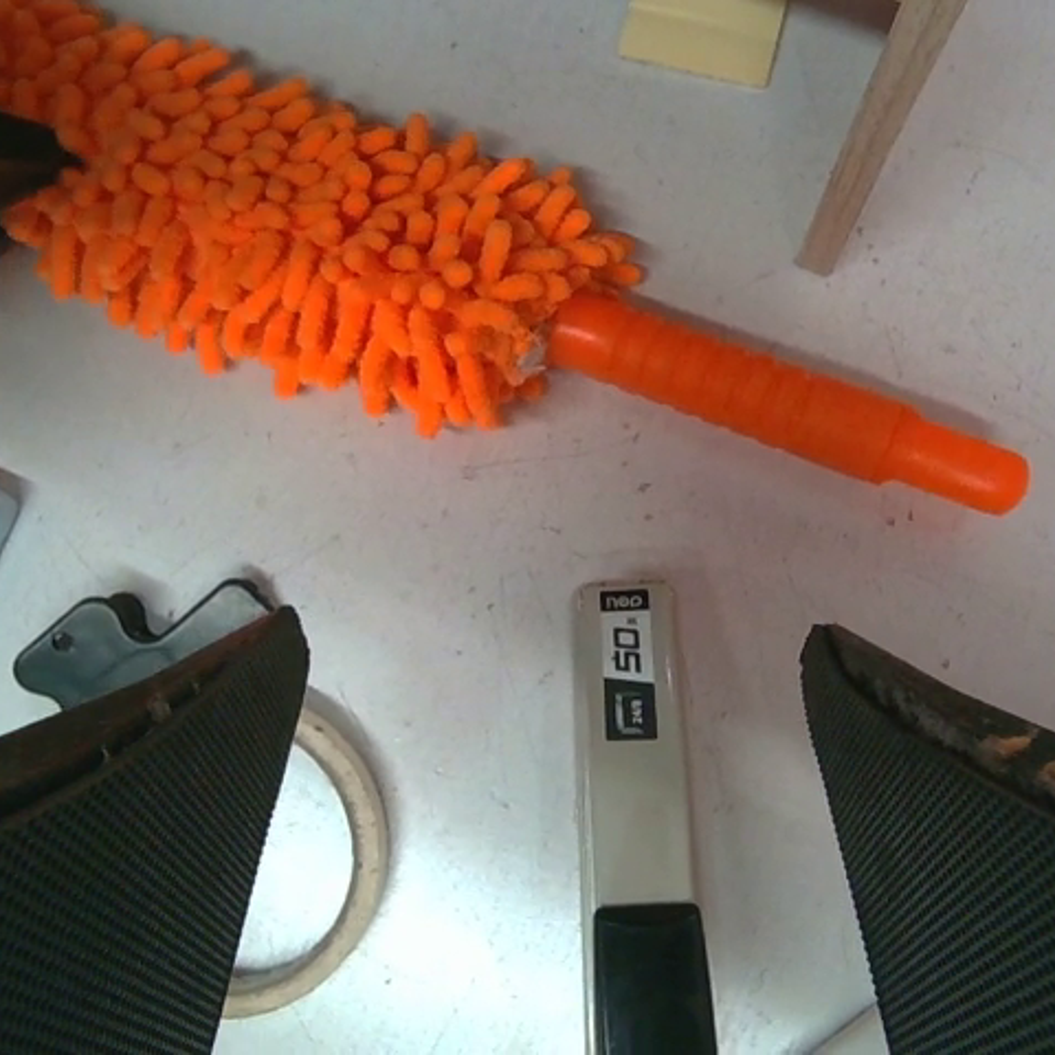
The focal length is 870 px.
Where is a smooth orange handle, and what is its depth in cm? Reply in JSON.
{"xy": [820, 418], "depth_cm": 24.1}
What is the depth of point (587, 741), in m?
0.221
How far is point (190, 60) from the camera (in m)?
0.276
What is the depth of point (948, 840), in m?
0.093
